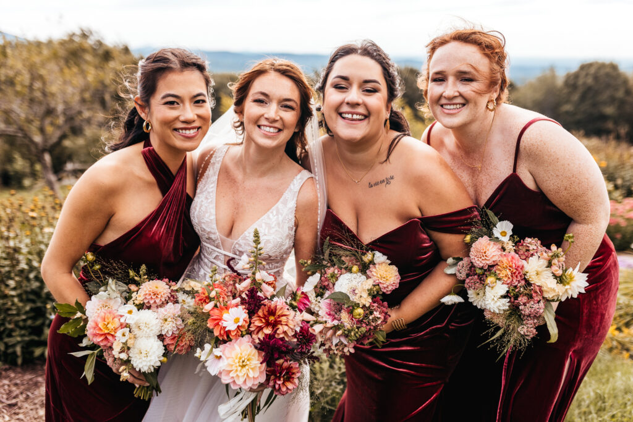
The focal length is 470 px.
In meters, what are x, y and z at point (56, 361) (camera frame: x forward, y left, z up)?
(2.97, 1.66, -0.96)

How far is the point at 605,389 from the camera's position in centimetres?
443

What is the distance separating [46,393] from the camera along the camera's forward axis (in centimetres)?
309

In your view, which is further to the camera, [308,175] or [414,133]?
[414,133]

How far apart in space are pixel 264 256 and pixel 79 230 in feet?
3.66

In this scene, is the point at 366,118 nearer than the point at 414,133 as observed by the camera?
Yes

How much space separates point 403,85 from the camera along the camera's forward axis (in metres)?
3.13

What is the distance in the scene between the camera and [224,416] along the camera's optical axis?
8.22 ft

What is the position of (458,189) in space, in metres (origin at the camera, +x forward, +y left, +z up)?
(2.82, -0.86, 0.13)

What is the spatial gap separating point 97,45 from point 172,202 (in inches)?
511

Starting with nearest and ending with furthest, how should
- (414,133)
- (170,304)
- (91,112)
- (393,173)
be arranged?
(170,304) < (393,173) < (414,133) < (91,112)

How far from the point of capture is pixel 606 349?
5.51 metres

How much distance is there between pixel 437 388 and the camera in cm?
305

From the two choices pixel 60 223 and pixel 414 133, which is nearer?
pixel 60 223

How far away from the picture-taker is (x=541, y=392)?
298 cm

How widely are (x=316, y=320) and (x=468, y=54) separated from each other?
5.88 feet

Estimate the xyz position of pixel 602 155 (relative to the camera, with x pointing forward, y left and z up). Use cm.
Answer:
(1248, -765, 149)

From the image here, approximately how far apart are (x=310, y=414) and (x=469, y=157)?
2.44 meters

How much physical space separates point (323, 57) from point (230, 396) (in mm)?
2273

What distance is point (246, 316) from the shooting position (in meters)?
2.29

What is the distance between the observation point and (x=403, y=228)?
9.37ft

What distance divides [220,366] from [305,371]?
824mm

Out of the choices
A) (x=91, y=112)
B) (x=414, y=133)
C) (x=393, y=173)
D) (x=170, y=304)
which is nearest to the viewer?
(x=170, y=304)
